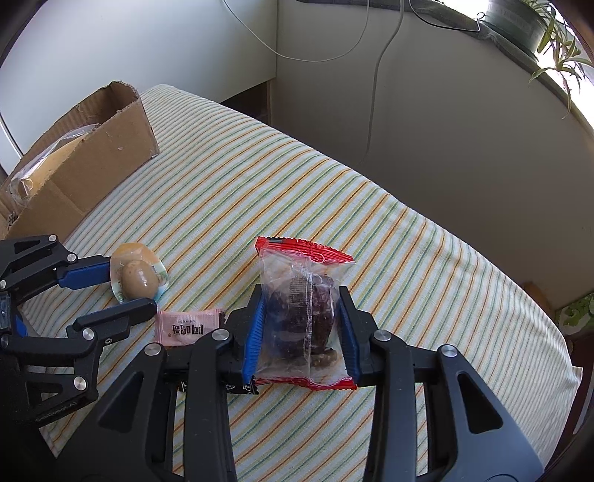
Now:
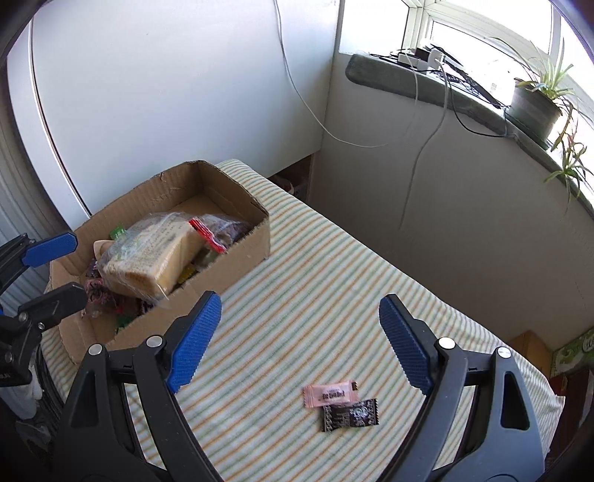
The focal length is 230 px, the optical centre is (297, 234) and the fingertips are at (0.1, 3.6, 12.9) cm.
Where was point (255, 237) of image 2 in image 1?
[122, 124]
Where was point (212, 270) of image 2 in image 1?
[72, 162]
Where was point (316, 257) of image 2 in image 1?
[207, 144]
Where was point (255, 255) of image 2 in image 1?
[133, 149]
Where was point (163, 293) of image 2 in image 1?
[28, 193]
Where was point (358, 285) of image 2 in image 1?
[255, 171]
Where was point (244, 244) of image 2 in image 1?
[108, 132]
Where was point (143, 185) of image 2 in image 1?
[62, 119]
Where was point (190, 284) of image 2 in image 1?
[51, 180]
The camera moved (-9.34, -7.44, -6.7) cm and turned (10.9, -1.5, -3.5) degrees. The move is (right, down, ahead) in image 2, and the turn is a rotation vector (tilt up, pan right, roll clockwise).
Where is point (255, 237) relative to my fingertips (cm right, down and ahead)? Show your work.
In image 1: (122, 124)
Lens distortion: too large to triangulate
Depth ≈ 21.4 cm
Right of the camera = (x − centre x) × depth / focal length = (255 − 297) × 21.4 / 230 = -3.9 cm
Down from the camera = (y − centre y) × depth / focal length = (237 − 234) × 21.4 / 230 = 0.3 cm
From the fingertips = (right, down, depth) − fingertips = (-3.9, 0.3, 21.4) − (0.1, 3.6, 12.9) = (-4.0, -3.3, 8.5) cm
If I closed now, would that point be between the fingertips? no
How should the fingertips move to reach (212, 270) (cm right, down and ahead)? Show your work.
In image 1: (72, 162)
Lens distortion: too large to triangulate
Depth ≈ 18.5 cm
Right of the camera ≈ -7.3 cm
Down from the camera ≈ 3.1 cm
From the fingertips = (right, down, depth) − fingertips = (-7.3, 3.1, 18.5) − (0.1, 3.6, 12.9) = (-7.4, -0.5, 5.6) cm
If I closed now, would that point be between the fingertips? no
